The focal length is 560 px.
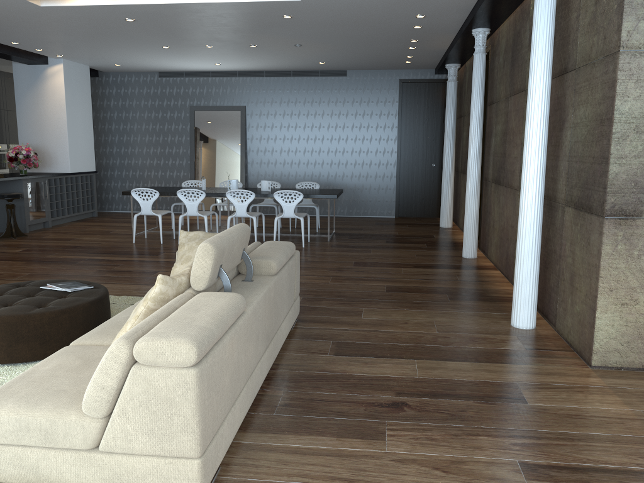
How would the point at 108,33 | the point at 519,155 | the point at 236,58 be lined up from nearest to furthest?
the point at 519,155 → the point at 108,33 → the point at 236,58

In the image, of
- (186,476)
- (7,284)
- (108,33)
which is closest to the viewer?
(186,476)

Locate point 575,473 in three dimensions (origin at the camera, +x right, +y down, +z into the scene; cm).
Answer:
(113, 103, 247)

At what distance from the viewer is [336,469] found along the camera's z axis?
8.19 feet

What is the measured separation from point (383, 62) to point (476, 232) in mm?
4477

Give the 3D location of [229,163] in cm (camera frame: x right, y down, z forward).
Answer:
(-196, -164, 1180)

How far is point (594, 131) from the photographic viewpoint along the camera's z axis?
3705mm

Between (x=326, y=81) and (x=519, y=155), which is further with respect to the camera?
(x=326, y=81)

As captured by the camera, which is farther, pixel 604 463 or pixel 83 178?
pixel 83 178

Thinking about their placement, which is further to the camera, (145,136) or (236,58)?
(145,136)

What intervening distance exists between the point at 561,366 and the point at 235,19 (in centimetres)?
555

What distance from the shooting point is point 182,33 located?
7.79 m

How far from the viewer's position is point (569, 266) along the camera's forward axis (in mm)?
4135

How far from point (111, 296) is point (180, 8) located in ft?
11.2

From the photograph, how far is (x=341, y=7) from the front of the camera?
631cm

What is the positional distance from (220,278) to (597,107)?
8.77 feet

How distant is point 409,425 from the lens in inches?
114

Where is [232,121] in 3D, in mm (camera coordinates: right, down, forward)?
(-1885, -2533, 11730)

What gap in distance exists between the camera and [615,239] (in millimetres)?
3514

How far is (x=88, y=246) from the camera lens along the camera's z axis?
26.5 ft

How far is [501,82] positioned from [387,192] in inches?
198

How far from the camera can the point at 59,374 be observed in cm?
254

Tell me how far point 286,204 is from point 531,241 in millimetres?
4280
